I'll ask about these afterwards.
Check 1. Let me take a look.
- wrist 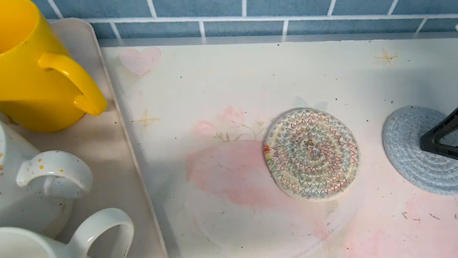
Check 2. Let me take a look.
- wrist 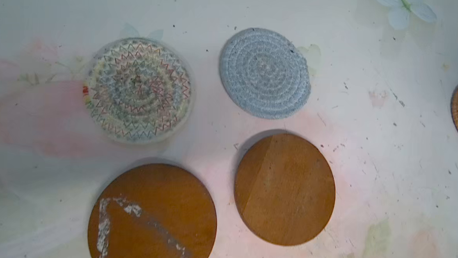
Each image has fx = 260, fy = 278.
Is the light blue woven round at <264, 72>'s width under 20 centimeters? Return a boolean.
True

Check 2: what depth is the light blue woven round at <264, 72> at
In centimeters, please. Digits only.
30.3

